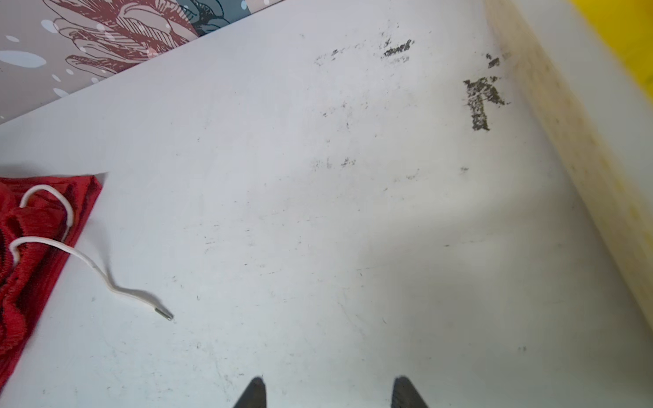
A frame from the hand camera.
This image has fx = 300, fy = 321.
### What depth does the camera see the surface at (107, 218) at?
It's 31 cm away.

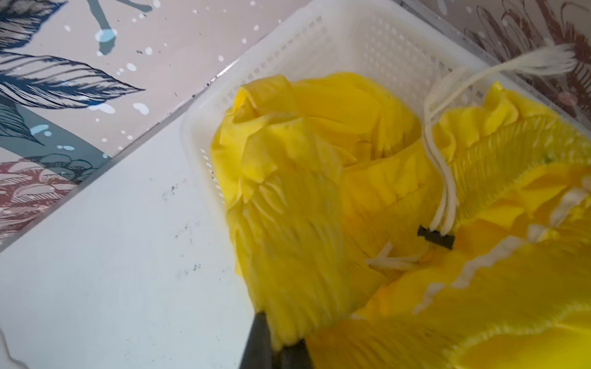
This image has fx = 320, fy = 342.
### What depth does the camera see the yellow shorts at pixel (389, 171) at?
It's 27 cm away.

